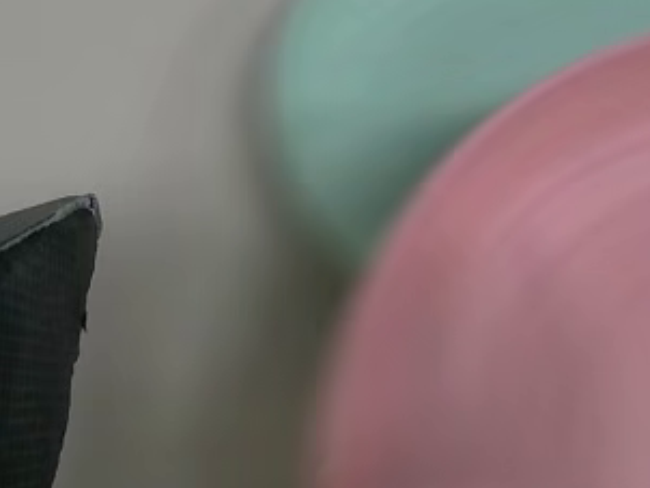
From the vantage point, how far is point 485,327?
164mm

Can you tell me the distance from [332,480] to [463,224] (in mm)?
56

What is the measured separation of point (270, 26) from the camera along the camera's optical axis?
9.82 inches

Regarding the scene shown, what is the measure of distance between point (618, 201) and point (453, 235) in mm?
41

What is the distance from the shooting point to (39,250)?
3.28 inches

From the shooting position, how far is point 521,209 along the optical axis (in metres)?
0.169

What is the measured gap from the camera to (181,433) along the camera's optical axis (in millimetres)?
163

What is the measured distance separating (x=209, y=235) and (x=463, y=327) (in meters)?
0.069

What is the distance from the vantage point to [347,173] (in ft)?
0.688

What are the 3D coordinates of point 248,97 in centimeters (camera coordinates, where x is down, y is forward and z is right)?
(-4.0, 23.1, -2.1)

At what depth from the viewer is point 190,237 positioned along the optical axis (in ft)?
0.660

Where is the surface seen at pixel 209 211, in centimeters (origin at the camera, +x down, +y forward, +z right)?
(-0.8, 20.6, -2.8)

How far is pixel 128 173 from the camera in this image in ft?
0.709

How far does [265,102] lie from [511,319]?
0.097 m

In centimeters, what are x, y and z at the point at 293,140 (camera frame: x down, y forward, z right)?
(-2.7, 21.6, -0.8)

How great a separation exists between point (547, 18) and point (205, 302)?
0.446 ft

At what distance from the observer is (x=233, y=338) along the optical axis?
18.0cm

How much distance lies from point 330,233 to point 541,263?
0.161 feet
